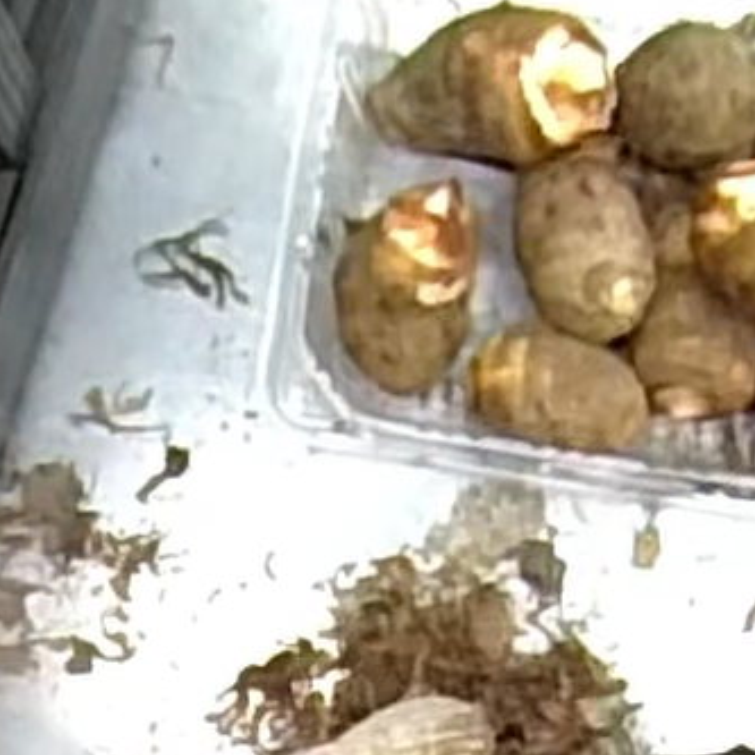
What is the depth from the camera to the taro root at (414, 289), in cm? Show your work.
Opposite edges: (405, 190), (405, 397)
True size across the view: about 5.2 cm
Size in pixels = 397 - 190 = 207 px
Focal length: about 1670 px
Distance = focal length * true size / size in pixels = 1670 * 5.2 / 207 = 42.0 cm
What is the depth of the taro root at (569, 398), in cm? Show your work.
Opposite edges: (468, 367), (650, 414)
True size across the view: about 4.8 cm
Size in pixels = sqrt((650 - 468)^2 + (414 - 367)^2) = 188 px
Distance = focal length * true size / size in pixels = 1670 * 4.8 / 188 = 42.6 cm
